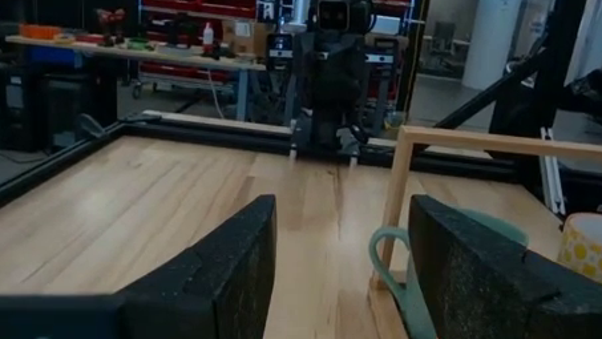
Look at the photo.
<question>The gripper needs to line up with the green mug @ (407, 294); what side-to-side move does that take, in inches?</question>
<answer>I'd say 2.7 inches to the right.</answer>
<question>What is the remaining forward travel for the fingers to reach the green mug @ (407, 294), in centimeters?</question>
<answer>That'd be 19.8 centimeters.</answer>
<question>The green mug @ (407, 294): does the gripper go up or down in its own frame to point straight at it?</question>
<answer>Go down.</answer>
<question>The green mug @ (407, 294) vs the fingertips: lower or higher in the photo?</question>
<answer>The green mug @ (407, 294) is lower in the photo.</answer>
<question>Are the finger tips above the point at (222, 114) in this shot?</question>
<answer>No.</answer>
